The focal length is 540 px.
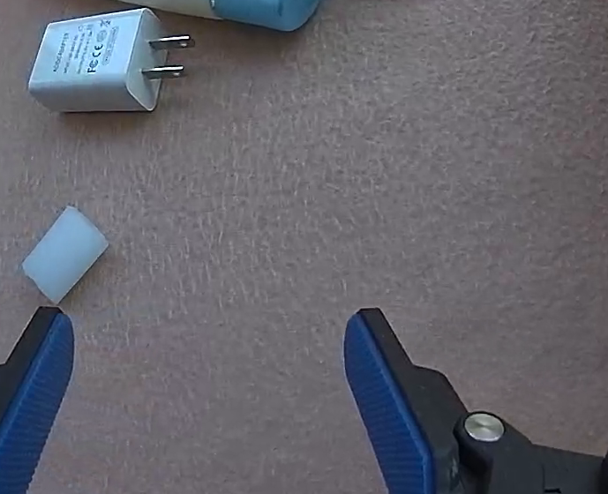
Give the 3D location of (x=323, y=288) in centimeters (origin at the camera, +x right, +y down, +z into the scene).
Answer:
(0.6, 1.2, 16.1)

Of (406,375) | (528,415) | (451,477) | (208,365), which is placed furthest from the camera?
(208,365)

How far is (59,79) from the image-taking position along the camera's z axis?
0.172m

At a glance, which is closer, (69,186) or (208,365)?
(208,365)

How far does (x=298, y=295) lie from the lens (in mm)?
162

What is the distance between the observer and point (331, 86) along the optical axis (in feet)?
0.571

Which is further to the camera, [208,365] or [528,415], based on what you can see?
[208,365]

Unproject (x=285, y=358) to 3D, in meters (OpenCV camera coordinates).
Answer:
(-0.005, 0.033, 0.159)

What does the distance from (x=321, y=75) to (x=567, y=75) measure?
8.4 cm

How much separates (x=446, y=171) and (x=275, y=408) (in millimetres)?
86

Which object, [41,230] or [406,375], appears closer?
[406,375]

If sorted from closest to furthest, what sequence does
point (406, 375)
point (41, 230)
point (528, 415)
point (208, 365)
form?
point (406, 375) < point (528, 415) < point (208, 365) < point (41, 230)

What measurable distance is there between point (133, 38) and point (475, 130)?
0.117 meters

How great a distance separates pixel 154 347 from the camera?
0.546 ft

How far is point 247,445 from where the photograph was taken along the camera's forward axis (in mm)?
155

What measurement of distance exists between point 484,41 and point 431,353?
0.101m

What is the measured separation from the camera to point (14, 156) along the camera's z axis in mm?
195

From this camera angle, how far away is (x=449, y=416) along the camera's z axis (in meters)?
0.084

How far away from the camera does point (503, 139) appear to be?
0.522ft

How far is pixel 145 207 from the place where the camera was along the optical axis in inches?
7.01

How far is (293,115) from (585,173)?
0.317ft

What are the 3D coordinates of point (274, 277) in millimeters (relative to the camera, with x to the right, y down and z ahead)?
(-9, 9, 164)

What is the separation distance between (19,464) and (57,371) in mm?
26
